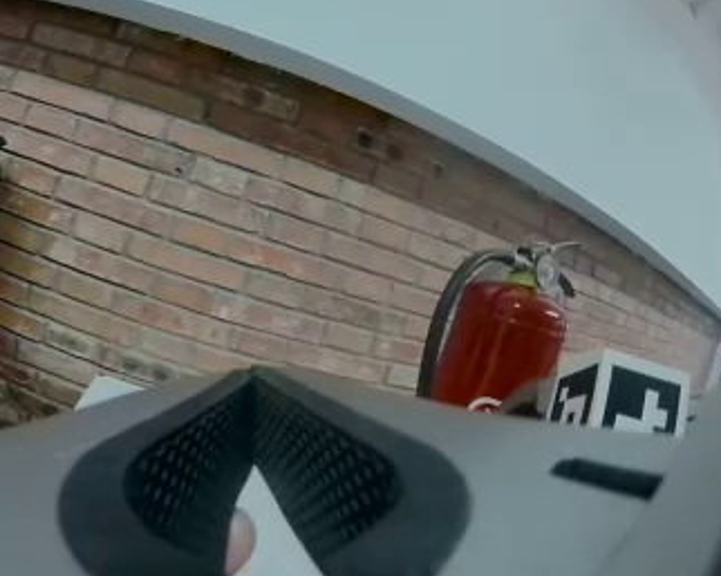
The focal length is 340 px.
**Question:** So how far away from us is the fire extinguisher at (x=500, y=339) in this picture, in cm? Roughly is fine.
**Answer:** 36

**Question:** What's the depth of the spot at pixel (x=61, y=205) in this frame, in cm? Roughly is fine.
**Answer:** 45

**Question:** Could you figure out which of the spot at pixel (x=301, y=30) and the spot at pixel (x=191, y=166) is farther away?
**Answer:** spot at pixel (x=191, y=166)

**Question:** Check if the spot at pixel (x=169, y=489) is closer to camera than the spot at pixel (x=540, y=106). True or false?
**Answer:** True.

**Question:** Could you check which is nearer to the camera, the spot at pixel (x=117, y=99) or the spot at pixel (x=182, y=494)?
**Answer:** spot at pixel (x=182, y=494)

